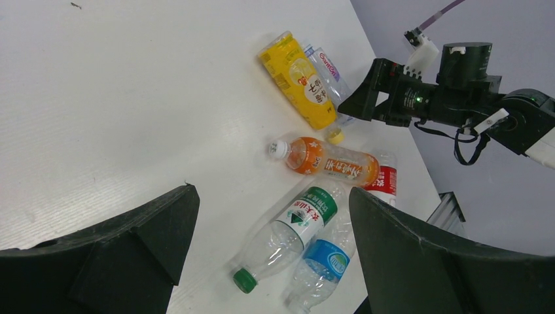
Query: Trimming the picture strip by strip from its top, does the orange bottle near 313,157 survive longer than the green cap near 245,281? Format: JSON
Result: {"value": "no"}
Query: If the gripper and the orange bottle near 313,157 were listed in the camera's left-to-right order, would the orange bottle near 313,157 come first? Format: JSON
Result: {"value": "no"}
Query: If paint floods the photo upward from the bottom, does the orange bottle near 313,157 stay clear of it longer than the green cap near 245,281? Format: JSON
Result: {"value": "yes"}
